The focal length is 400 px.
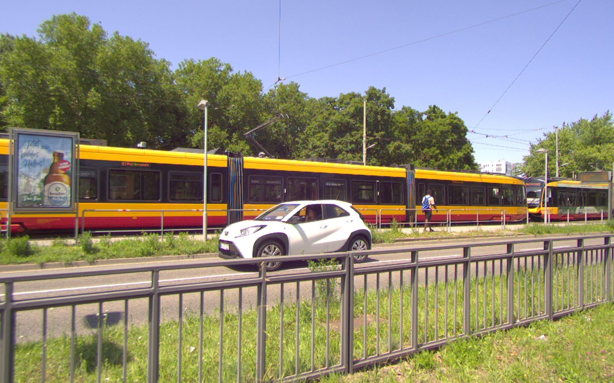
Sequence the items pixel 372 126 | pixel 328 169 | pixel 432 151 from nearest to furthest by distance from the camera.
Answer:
1. pixel 328 169
2. pixel 372 126
3. pixel 432 151

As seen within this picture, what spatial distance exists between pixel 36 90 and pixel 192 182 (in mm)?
33692

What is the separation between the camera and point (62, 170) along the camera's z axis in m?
9.64

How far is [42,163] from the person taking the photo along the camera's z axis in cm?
941

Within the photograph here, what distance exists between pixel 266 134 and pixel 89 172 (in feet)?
161

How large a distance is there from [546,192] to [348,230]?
2868 cm

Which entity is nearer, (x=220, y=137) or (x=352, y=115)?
(x=352, y=115)

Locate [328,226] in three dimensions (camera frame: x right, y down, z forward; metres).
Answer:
(0.49, 0.78, 9.26)

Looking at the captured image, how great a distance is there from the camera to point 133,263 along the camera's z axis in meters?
9.03

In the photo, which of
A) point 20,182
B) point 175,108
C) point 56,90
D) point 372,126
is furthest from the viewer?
point 175,108

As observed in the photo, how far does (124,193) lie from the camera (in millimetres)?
15463

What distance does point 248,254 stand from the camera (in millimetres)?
8195

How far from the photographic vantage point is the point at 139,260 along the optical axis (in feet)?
30.6

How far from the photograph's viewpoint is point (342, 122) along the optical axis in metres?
51.5

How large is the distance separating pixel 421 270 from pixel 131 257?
6839 mm

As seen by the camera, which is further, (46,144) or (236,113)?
(236,113)

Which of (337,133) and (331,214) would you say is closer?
(331,214)

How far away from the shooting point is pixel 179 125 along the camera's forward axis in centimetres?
6087

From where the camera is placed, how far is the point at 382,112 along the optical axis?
49.1m

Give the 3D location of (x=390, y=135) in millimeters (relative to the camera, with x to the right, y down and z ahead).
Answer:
(10831, -7026, 52139)

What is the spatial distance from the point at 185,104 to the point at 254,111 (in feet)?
33.4

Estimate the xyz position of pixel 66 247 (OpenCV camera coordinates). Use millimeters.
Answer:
(-5725, 1298, 9246)

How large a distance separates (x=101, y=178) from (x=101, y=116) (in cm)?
3662
